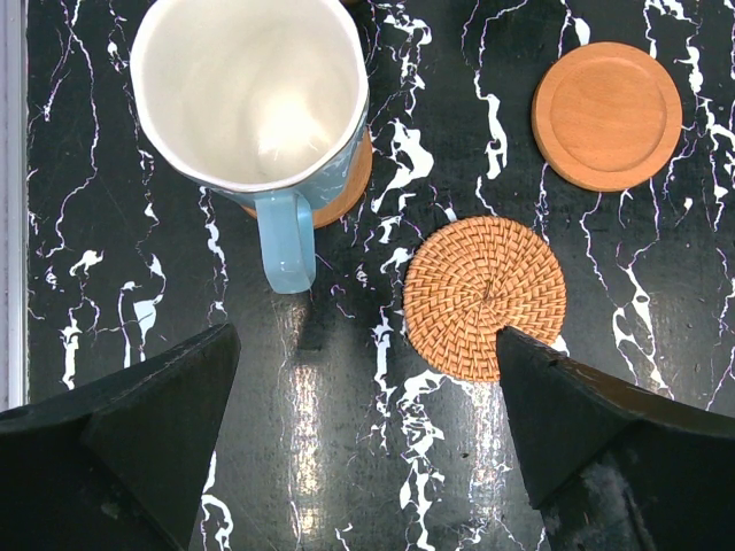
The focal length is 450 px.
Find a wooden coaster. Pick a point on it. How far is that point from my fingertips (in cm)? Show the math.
Where the fingertips would meet: at (363, 338), depth: about 14.9 cm
Wooden coaster: at (605, 119), depth: about 26.8 cm
Ahead = object depth - fingertip depth = 26.8 - 14.9 = 11.9 cm
Right of the fingertips: about 14.5 cm
Down from the fingertips: about -11.6 cm
Distance = sqrt(ahead^2 + right^2 + down^2) = sqrt(11.9^2 + 14.5^2 + (-11.6)^2) = 22.1 cm
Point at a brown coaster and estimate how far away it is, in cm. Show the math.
Location: (484, 276)
Edges: (413, 342), (549, 249)
Size in the image = sqrt((549 - 413)^2 + (342 - 249)^2) = 165 px
Physical size: about 9.9 cm
Depth = focal length * physical size / size in the image = 450 * 9.9 / 165 = 27.0 cm
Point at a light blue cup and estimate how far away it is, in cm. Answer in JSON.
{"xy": [250, 86], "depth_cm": 22.9}
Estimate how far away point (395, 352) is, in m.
0.271
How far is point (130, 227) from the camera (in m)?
0.272
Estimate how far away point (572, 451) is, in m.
0.092
